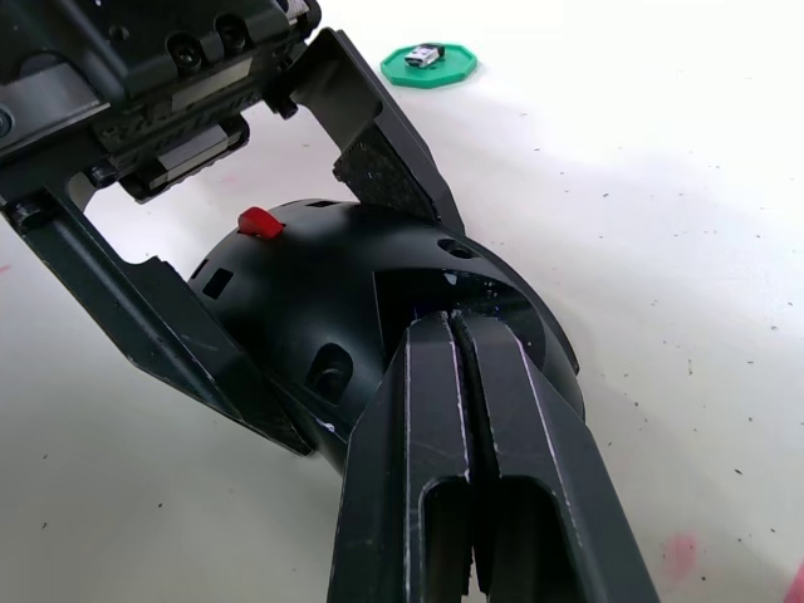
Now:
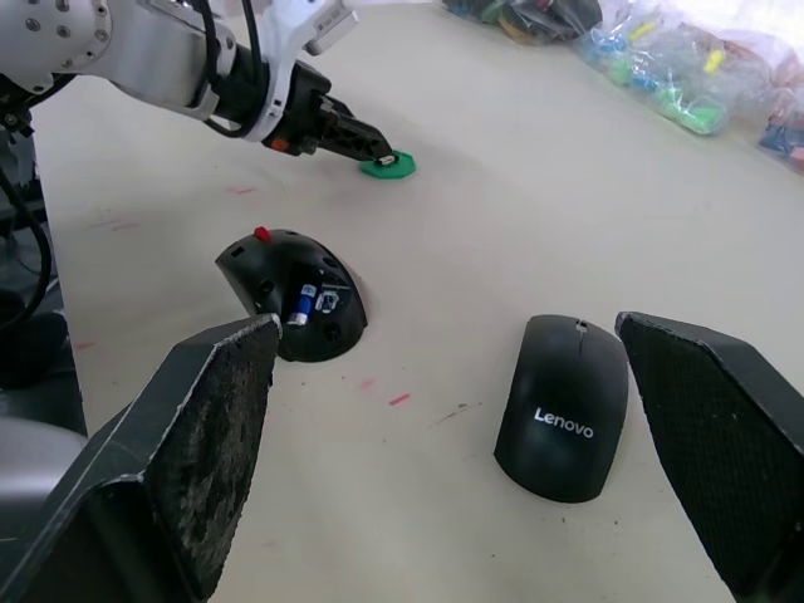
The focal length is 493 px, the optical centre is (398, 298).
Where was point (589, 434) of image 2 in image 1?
out of view
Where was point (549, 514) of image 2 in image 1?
out of view
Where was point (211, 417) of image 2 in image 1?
on the gripper
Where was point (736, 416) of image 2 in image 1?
on the gripper
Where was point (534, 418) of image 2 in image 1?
out of view
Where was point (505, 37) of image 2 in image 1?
out of view
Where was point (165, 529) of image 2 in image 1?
on the gripper
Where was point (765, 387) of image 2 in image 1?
on the gripper
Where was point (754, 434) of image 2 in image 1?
on the gripper
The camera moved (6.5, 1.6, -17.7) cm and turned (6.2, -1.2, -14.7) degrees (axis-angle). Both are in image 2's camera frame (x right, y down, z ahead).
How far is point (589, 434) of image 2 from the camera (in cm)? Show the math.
In image 1: out of view, so can't triangulate
Depth by eye ≈ 21.1 cm
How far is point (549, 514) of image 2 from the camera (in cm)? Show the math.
In image 1: out of view, so can't triangulate
Depth by eye ≈ 21.1 cm
